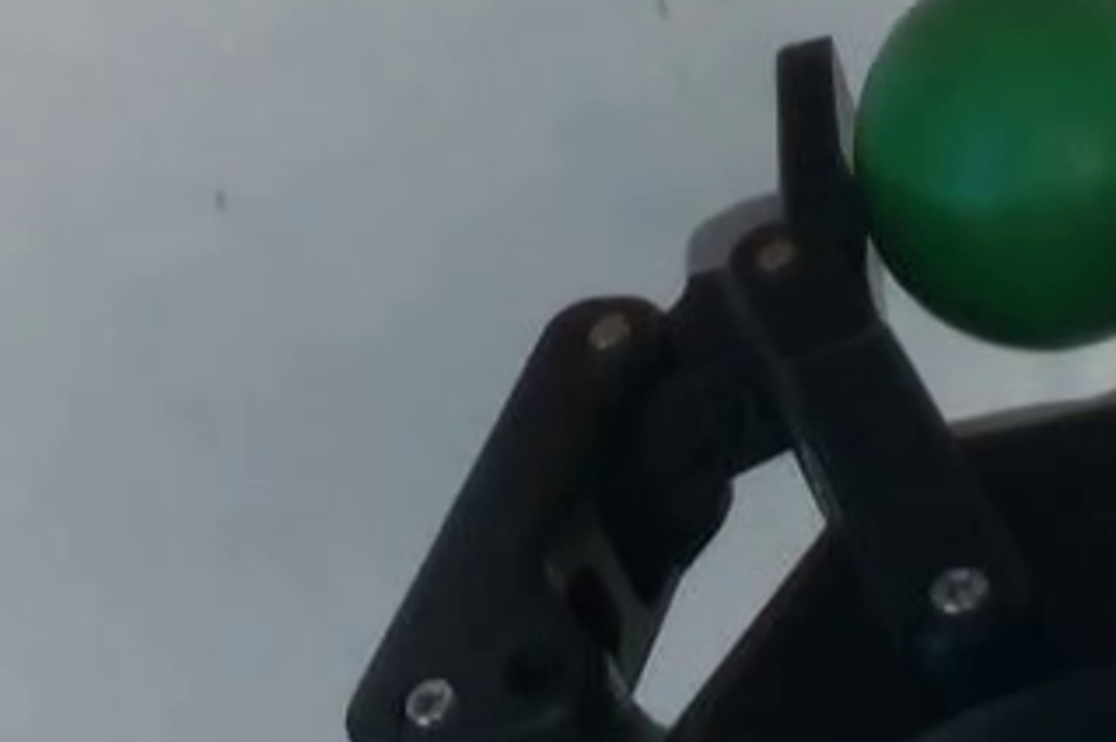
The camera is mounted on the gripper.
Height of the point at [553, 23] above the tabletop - 0 mm
